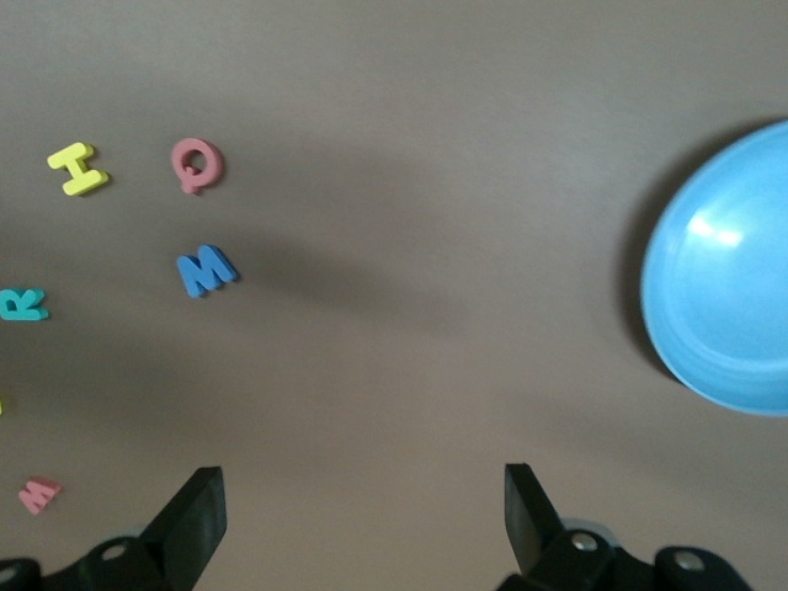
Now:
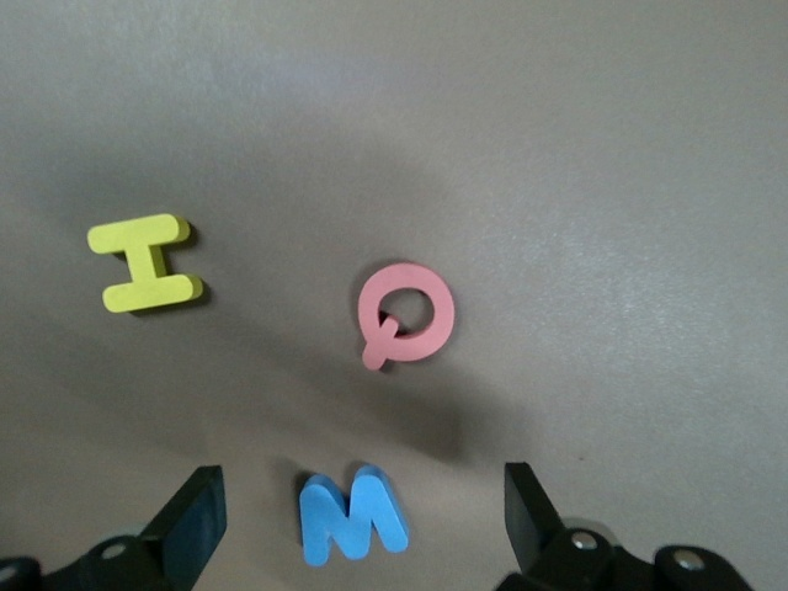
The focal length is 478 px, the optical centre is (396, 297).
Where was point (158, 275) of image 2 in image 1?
[83, 172]
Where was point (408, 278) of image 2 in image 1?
[189, 145]
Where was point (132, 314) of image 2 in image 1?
[79, 196]
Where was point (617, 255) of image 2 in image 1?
[284, 109]
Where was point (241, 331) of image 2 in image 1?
[130, 192]
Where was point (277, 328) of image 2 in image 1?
[145, 186]
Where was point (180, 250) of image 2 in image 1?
[91, 159]
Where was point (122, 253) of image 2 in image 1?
[65, 166]
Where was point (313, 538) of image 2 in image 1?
[189, 283]
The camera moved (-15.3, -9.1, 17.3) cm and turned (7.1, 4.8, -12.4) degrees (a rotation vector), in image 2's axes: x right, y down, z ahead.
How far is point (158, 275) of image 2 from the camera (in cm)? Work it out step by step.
Same point in image 1: (83, 172)
Lens distortion: small
Without the rotation = (83, 172) rotated by (-7.1, -4.8, 12.4) degrees = (64, 158)
Parallax in y = 158 - 275 = -117 px
Pixels from centre = 158 - 297 = -139 px
Depth = (focal length * move down - pixels from centre * move ahead) / parallax = (478 * (-9.1) - (-139) * 17.3) / (-117) = (-4349.8 - (-2404.7)) / (-117) = -1945.1 / (-117) = 16.6 cm
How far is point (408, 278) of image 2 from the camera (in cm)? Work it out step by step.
Same point in image 1: (189, 145)
Lens distortion: small
Without the rotation = (189, 145) rotated by (-7.1, -4.8, 12.4) degrees = (180, 159)
Parallax in x = 180 - 408 = -228 px
Pixels from centre = 180 - 396 = -216 px
Depth = (focal length * move right - pixels from centre * move ahead) / parallax = (478 * (-15.3) - (-216) * 17.3) / (-228) = (-7313.4 - (-3736.8)) / (-228) = -3576.6 / (-228) = 15.7 cm
